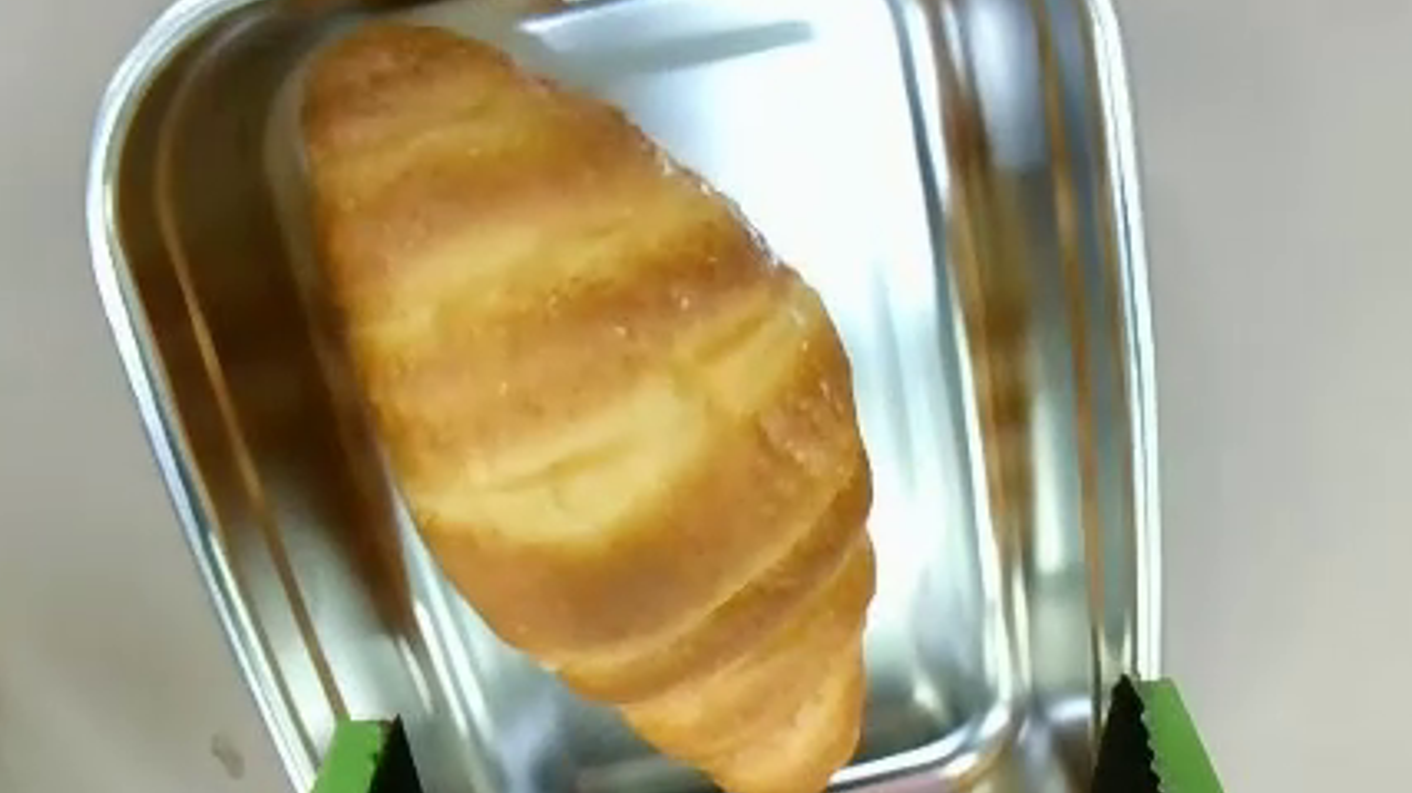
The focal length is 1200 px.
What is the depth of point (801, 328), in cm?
16.6
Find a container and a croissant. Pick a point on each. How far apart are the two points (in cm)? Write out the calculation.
Container: at (1063, 265), depth ≈ 16.2 cm
Croissant: at (590, 431), depth ≈ 15.7 cm
Gap in the image plane ≈ 7.0 cm
Depth gap = 16.2 - 15.7 = 0.5 cm
Distance = √(gap in the image plane² + depth gap²) = √(7.0² + 0.5²) = 7.0 cm
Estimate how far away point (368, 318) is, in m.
0.159
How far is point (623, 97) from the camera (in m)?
0.180
